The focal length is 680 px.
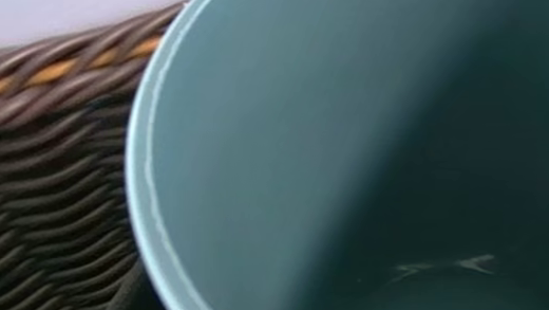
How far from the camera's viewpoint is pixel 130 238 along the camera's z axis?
0.611 ft

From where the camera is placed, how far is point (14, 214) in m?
0.16

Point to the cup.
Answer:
[511, 133]

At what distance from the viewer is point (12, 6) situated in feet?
0.47

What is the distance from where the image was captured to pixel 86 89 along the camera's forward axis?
14.8cm

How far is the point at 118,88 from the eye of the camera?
151 millimetres

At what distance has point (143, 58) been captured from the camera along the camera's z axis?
0.15 m

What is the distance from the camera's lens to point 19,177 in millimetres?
157

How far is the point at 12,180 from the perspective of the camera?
6.18 inches
